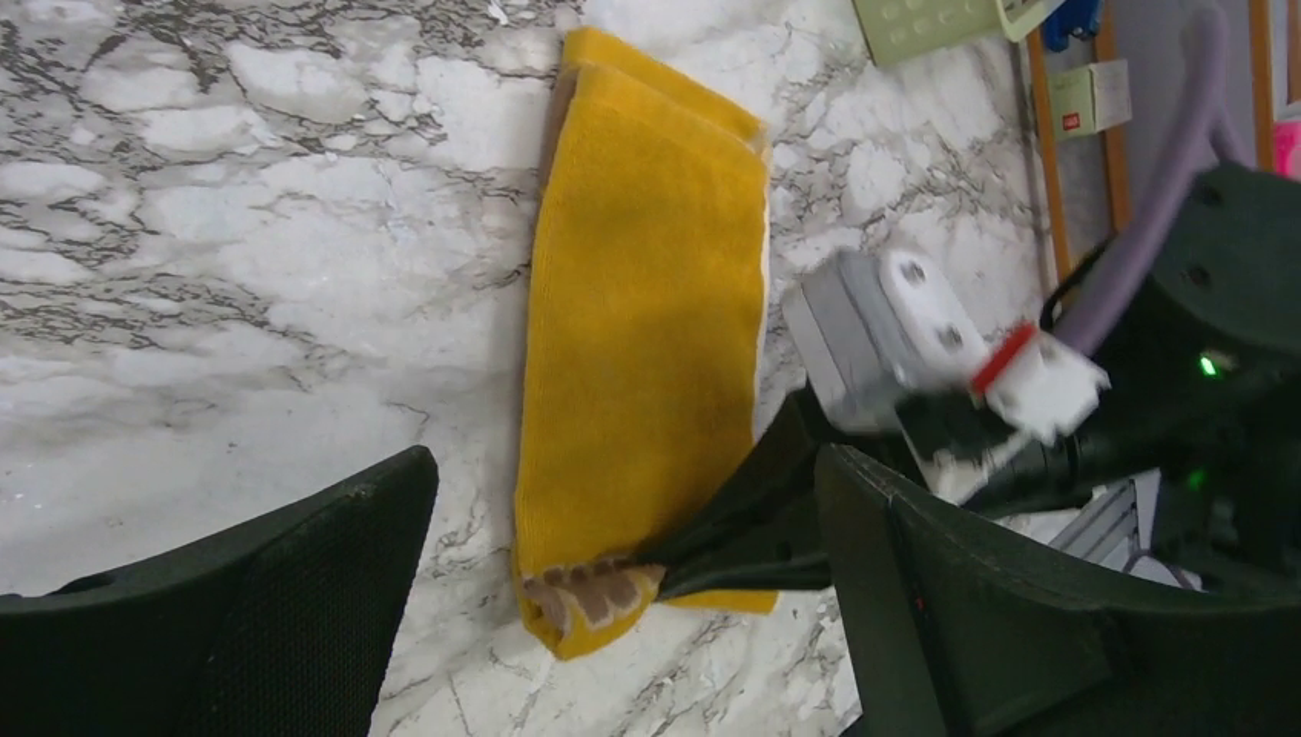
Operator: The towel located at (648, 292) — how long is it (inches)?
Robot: 9.4 in.
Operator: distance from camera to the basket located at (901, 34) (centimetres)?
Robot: 40.2 cm.
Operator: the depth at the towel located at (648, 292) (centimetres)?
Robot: 28.9 cm.
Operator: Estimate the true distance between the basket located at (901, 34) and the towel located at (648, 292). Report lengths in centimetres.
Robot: 25.6 cm.
